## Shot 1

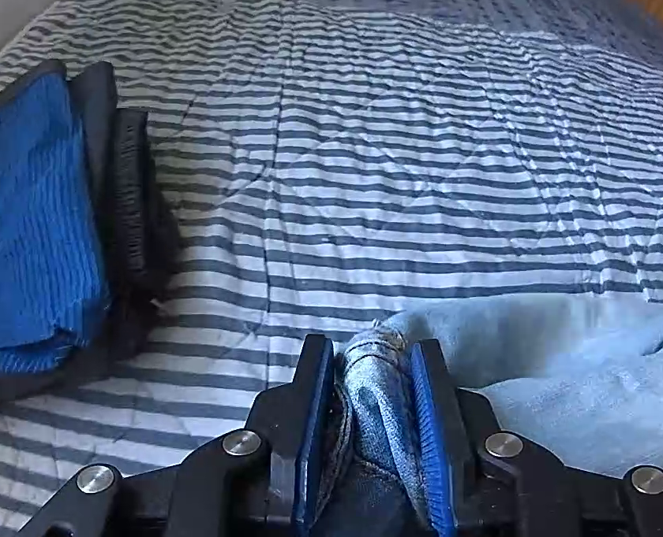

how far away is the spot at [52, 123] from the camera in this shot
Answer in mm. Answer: 324
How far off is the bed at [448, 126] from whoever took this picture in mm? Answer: 526
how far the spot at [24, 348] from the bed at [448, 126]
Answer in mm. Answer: 469
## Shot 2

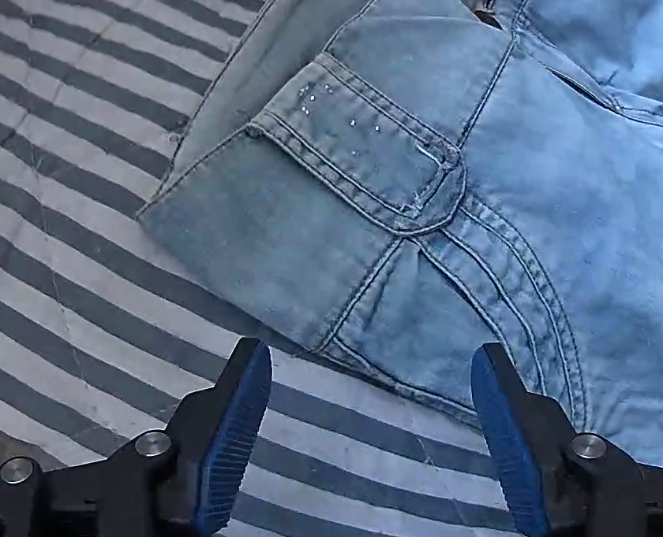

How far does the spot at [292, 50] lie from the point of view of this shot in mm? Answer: 206
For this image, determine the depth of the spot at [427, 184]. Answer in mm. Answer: 197
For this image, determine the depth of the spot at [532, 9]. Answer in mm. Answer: 257
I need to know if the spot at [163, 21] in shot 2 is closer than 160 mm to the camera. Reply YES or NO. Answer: NO
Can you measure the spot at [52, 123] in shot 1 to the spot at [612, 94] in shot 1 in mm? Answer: 753
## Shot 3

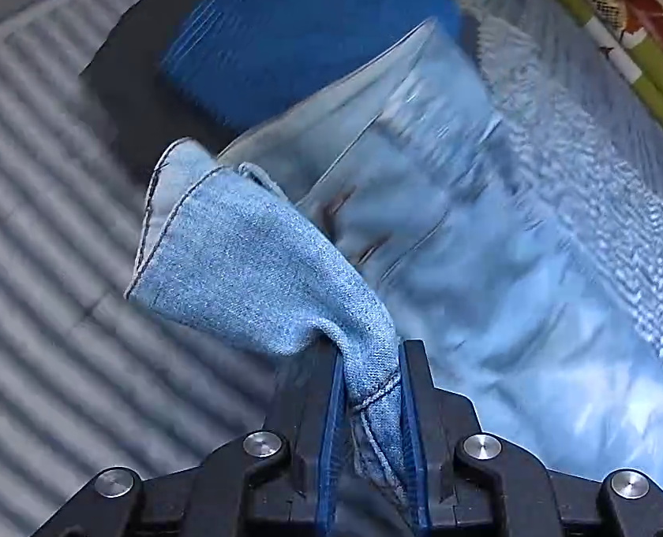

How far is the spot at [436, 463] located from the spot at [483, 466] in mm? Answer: 8
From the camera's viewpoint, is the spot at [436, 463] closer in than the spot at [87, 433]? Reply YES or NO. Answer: YES
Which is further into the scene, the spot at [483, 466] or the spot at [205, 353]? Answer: spot at [205, 353]
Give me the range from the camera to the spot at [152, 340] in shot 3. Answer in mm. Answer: 221
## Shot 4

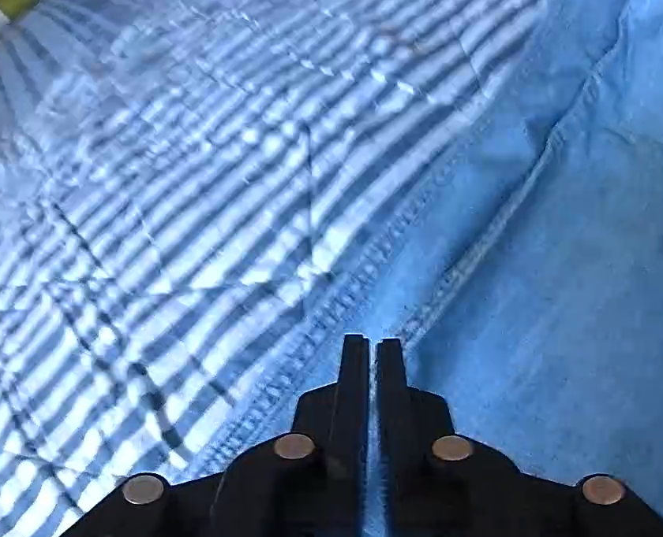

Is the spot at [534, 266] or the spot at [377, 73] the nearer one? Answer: spot at [534, 266]
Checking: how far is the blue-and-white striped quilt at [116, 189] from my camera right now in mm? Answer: 330
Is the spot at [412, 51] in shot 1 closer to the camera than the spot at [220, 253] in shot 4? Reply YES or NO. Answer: NO
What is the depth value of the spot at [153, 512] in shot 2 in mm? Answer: 66
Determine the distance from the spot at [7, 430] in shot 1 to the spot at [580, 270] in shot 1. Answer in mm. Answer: 490
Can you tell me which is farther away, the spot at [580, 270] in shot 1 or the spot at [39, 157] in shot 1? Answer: spot at [580, 270] in shot 1
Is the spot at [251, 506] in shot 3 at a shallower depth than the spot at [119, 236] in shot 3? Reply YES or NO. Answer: YES
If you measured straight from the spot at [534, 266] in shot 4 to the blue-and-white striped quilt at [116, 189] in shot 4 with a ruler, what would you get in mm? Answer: 281
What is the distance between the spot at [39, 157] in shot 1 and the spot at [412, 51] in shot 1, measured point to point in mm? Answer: 517
